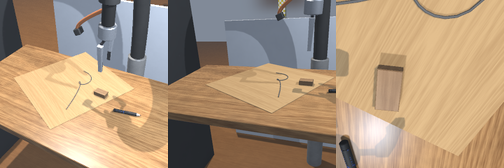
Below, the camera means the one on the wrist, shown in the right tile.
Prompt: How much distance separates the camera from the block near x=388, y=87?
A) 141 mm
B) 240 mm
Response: B

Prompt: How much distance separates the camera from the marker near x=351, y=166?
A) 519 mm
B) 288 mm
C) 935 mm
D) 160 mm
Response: B

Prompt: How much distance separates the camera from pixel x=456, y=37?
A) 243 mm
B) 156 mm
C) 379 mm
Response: A

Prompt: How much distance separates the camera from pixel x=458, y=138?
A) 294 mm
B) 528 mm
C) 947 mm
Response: A

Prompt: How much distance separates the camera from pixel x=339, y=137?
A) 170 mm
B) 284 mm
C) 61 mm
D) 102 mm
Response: B

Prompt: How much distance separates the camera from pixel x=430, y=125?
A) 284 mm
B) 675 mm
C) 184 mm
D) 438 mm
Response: A

